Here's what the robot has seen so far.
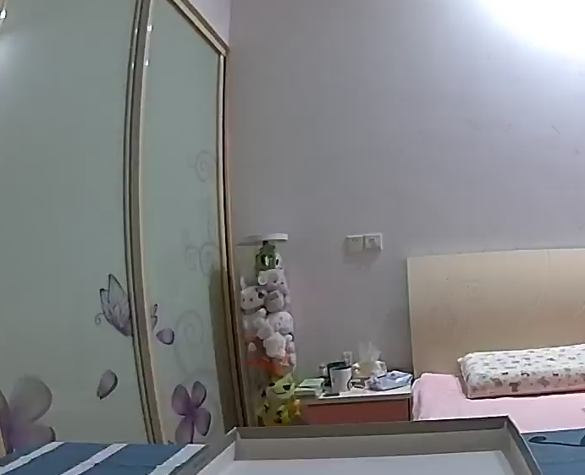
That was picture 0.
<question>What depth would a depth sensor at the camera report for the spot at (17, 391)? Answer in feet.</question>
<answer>3.8</answer>
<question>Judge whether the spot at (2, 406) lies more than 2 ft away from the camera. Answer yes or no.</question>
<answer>Yes.</answer>
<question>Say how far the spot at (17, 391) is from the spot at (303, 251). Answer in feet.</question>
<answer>5.4</answer>
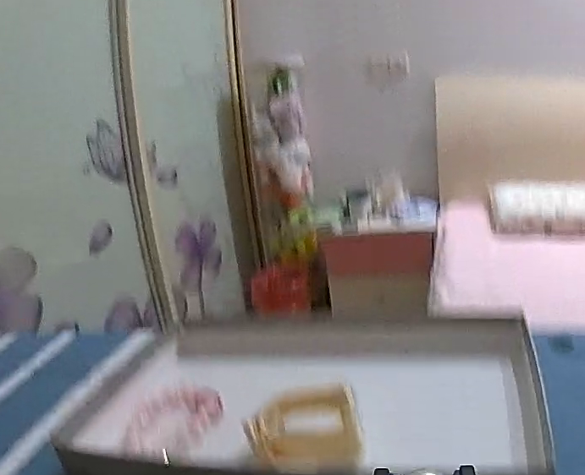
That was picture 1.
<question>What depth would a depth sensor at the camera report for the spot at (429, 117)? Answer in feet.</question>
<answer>7.2</answer>
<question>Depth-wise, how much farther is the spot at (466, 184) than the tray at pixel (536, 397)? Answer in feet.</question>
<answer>6.1</answer>
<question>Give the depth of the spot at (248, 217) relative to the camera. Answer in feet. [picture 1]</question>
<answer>8.2</answer>
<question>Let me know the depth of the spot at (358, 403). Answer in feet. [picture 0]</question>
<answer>6.8</answer>
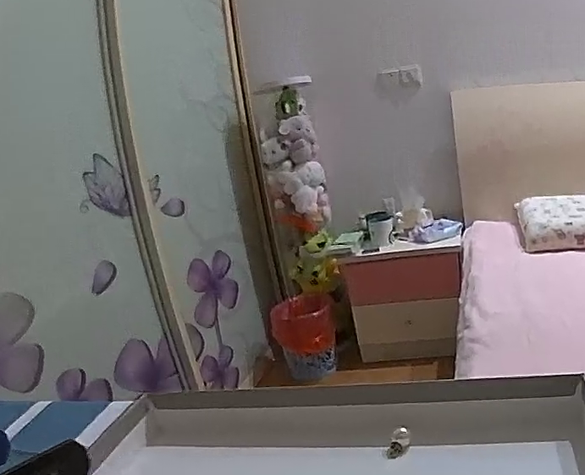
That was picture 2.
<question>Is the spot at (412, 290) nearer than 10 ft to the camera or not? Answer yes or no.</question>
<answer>Yes.</answer>
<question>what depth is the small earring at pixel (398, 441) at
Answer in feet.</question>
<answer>1.0</answer>
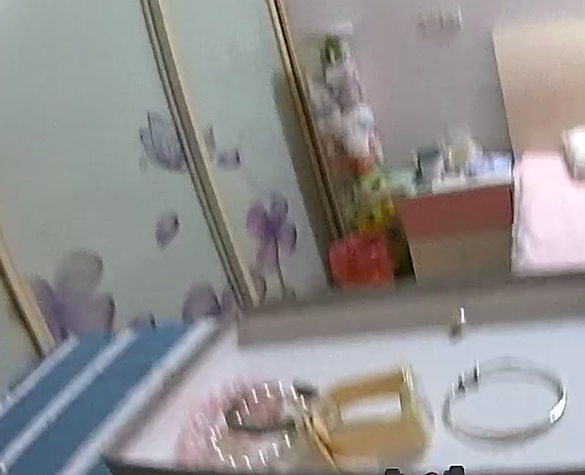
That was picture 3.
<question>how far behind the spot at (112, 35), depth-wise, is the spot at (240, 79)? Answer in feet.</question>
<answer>1.8</answer>
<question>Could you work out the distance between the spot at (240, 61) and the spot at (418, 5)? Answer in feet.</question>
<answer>2.5</answer>
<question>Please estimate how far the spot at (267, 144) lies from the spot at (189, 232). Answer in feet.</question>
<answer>2.0</answer>
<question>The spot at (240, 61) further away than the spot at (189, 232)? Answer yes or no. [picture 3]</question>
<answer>Yes.</answer>
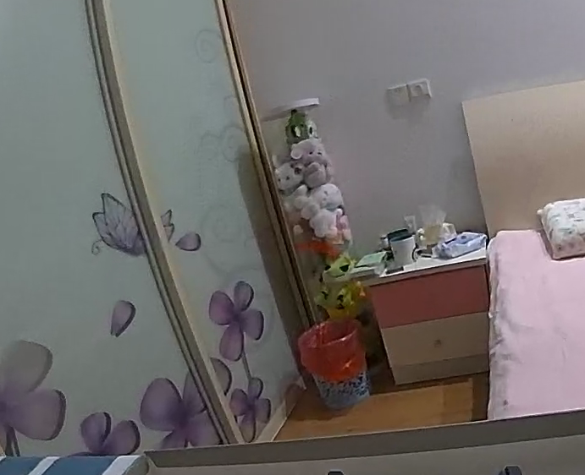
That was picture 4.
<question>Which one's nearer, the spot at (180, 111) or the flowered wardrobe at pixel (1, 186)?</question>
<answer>flowered wardrobe at pixel (1, 186)</answer>
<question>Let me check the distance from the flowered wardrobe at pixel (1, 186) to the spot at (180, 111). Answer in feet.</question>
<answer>2.8</answer>
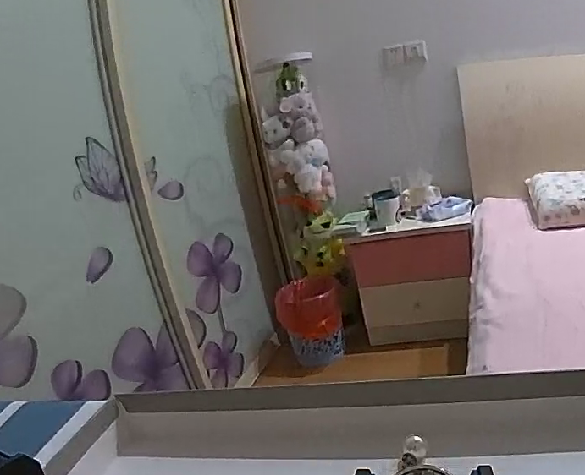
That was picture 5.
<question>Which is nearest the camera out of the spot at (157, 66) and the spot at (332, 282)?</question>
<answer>spot at (157, 66)</answer>
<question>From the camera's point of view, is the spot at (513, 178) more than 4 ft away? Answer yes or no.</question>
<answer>Yes.</answer>
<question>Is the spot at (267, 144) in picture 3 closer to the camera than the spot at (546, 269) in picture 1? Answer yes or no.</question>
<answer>No.</answer>
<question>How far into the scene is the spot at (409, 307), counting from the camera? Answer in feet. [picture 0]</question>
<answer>7.7</answer>
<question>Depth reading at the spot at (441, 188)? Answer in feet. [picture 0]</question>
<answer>8.0</answer>
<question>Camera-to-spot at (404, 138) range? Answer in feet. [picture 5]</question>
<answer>6.9</answer>
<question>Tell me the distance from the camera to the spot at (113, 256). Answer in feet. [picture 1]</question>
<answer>5.2</answer>
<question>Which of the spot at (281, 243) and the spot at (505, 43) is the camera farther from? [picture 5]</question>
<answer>spot at (281, 243)</answer>
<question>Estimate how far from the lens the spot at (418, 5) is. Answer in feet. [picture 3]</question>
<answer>6.8</answer>
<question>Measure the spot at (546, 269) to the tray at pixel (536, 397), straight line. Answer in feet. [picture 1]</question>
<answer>4.0</answer>
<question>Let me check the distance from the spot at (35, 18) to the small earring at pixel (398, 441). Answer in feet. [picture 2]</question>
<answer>4.7</answer>
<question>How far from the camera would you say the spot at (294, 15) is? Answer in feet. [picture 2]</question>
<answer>7.2</answer>
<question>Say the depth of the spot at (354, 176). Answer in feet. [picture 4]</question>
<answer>7.3</answer>
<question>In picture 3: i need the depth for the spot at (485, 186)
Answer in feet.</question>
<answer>6.1</answer>
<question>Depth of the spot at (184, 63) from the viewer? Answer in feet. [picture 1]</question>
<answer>6.5</answer>
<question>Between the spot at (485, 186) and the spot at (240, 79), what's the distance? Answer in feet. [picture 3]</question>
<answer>3.3</answer>
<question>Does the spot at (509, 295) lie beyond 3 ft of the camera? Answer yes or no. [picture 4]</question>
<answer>Yes.</answer>
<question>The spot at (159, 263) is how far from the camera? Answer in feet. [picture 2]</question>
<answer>5.4</answer>
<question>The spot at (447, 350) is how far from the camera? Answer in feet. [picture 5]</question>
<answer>6.0</answer>
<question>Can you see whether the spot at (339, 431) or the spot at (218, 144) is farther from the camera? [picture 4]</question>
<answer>spot at (218, 144)</answer>
